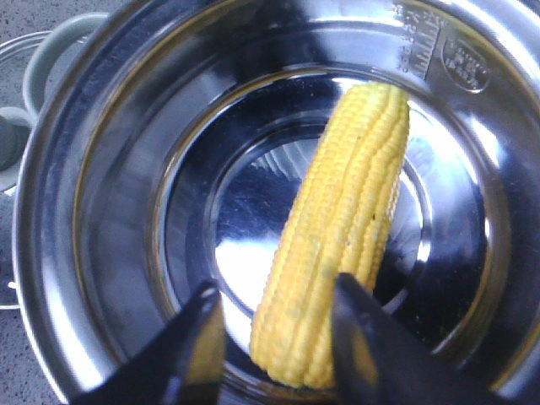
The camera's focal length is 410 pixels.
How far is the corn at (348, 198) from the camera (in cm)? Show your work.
True span ≈ 13.5 cm
Endpoints: (286, 384), (387, 84)
Apparent span = sqrt((387 - 286)^2 + (384 - 84)^2) = 317 px
Depth = focal length * true span / apparent span = 410 * 13.5 / 317 = 17.5 cm
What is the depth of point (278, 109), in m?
0.247
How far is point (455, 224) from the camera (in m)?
0.212
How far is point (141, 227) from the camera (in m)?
0.221
